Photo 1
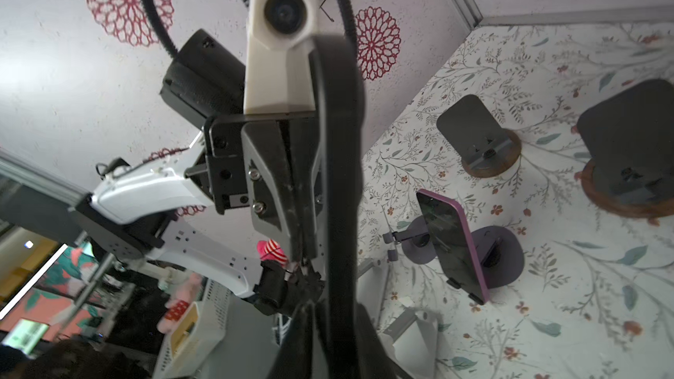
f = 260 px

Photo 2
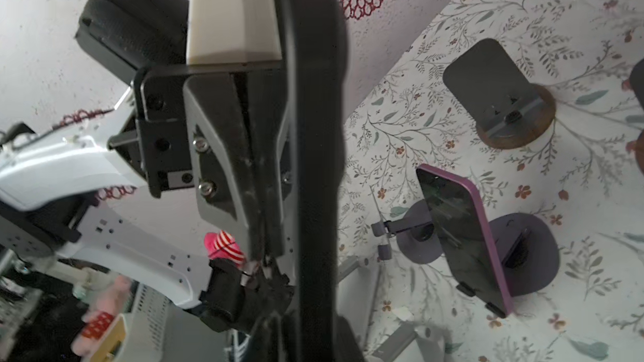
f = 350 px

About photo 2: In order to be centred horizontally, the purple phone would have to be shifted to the left.
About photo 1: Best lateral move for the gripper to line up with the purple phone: right.
